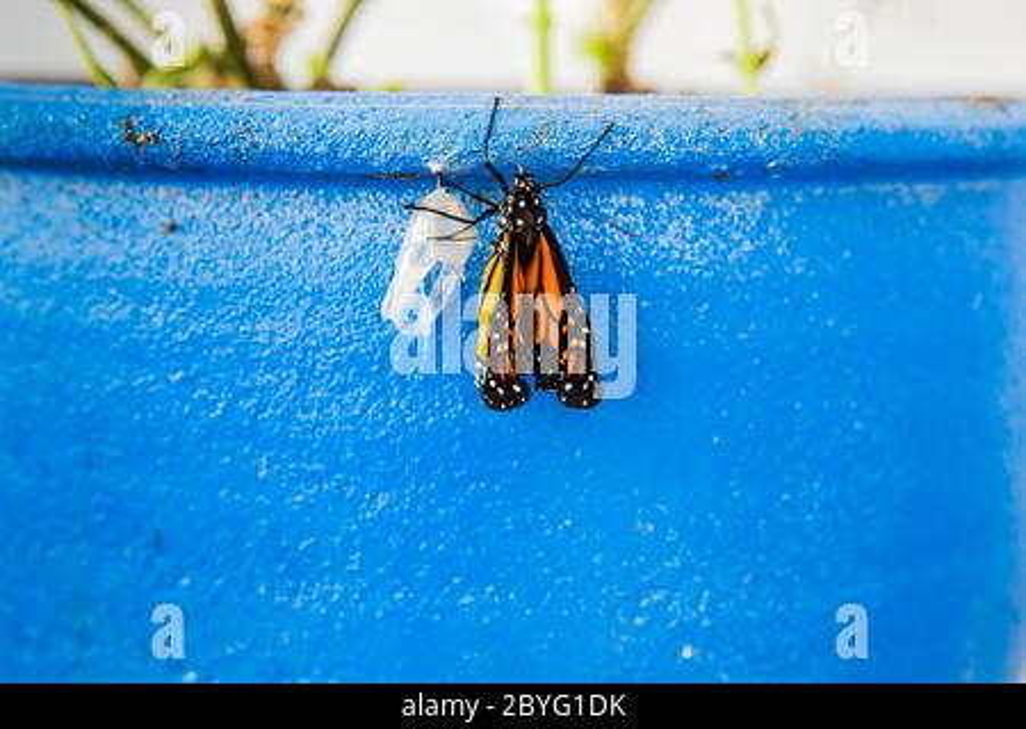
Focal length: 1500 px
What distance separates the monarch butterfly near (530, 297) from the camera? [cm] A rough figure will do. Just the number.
25

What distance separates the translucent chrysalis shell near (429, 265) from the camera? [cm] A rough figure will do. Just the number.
25

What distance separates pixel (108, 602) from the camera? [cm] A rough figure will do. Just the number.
26

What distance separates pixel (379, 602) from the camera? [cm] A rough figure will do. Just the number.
26

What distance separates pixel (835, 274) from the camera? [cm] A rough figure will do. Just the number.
26

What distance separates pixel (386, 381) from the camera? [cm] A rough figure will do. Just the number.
26

